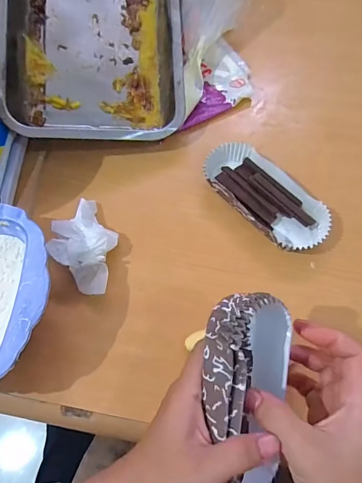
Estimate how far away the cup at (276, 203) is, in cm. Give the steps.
Endpoints: (211, 152), (322, 243)
True span: about 15.6 cm
Span in pixels = sqrt((322 - 211)^2 + (243 - 152)^2) = 144 px
Focal length: about 370 px
Distance = focal length * true span / span in pixels = 370 * 15.6 / 144 = 40.1 cm
